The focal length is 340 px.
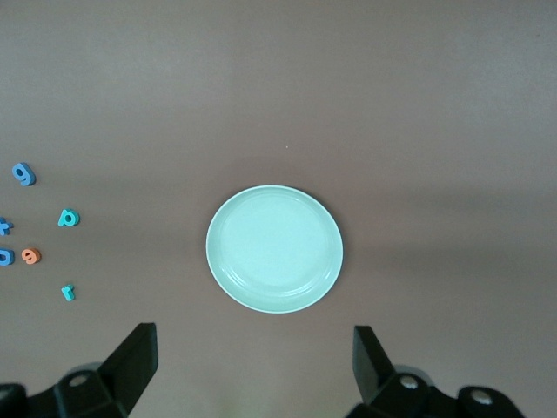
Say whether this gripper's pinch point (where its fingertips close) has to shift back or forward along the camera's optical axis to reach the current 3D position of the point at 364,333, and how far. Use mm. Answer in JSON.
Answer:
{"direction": "back", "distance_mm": 26}

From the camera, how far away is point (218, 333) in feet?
1.84

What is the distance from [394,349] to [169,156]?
0.46 m

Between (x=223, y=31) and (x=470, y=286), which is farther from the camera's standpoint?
(x=470, y=286)

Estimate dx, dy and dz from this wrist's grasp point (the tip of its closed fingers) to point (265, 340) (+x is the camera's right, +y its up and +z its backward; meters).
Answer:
(-0.015, -0.156, -0.392)

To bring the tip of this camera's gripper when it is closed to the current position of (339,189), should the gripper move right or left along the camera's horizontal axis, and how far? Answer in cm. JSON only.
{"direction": "right", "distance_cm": 9.4}

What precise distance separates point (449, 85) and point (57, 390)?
0.48 metres

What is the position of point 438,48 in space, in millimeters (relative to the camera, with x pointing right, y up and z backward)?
(196, 201, -415)

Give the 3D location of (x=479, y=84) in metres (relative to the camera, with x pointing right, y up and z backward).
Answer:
(0.250, 0.159, -0.421)

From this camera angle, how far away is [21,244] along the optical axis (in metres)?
0.55

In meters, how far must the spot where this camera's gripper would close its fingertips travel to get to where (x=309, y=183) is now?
0.33

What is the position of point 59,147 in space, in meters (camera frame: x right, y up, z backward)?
(-0.332, 0.094, -0.502)

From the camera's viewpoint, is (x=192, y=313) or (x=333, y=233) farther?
(x=192, y=313)

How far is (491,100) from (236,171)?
34.7 cm

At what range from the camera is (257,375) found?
0.58 metres

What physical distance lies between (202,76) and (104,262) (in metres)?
0.34

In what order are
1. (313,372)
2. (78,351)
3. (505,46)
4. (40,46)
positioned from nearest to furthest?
(505,46)
(40,46)
(313,372)
(78,351)

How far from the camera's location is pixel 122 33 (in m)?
0.45

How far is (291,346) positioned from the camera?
0.55 m

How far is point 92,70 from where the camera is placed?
0.47 m

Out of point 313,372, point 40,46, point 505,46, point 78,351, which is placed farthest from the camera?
point 78,351

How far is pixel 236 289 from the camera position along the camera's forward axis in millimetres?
516

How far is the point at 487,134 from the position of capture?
435mm

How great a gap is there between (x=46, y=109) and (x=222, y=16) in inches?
11.48

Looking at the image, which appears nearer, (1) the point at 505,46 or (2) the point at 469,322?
(1) the point at 505,46

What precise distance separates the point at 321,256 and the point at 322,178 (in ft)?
0.37

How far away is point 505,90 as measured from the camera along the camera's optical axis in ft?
1.38
